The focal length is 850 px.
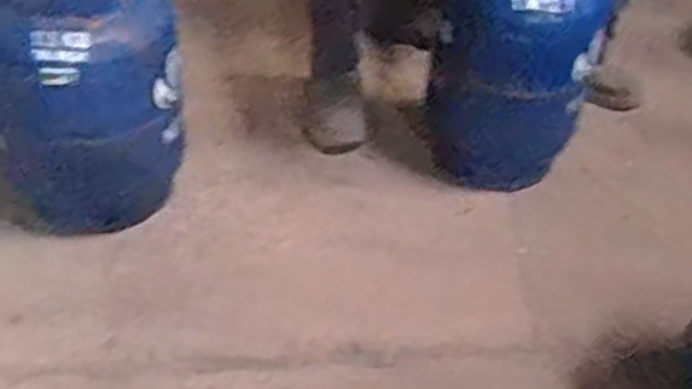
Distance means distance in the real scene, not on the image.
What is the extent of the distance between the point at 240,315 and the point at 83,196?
0.33 metres

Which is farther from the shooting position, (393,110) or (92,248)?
(393,110)

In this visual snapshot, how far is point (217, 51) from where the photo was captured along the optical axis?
192.2 cm

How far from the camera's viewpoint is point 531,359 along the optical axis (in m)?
1.29

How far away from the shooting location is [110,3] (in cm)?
122.1

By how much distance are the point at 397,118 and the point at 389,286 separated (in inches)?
17.28

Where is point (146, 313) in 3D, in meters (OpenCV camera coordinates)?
(-0.309, 0.188, 1.330)

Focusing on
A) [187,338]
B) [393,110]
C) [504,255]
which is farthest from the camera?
[393,110]

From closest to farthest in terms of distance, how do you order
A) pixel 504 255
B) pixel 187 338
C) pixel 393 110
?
pixel 187 338 < pixel 504 255 < pixel 393 110

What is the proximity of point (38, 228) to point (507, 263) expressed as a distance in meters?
0.83

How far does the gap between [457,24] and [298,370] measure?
68.1 cm

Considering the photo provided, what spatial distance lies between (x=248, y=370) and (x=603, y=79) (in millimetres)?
1094

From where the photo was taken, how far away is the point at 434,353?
1311mm

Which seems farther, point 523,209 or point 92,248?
point 523,209

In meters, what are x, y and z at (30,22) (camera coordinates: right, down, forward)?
(-0.448, -0.244, 1.253)

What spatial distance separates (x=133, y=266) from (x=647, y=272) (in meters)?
0.95

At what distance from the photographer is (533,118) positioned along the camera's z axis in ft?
5.15

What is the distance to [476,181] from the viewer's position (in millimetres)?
1699

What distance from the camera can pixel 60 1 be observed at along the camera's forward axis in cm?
119.3

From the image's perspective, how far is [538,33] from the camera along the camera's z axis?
4.604 feet

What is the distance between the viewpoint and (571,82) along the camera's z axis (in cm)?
147.2

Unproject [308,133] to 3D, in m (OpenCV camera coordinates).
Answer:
(-0.070, -0.116, 1.659)
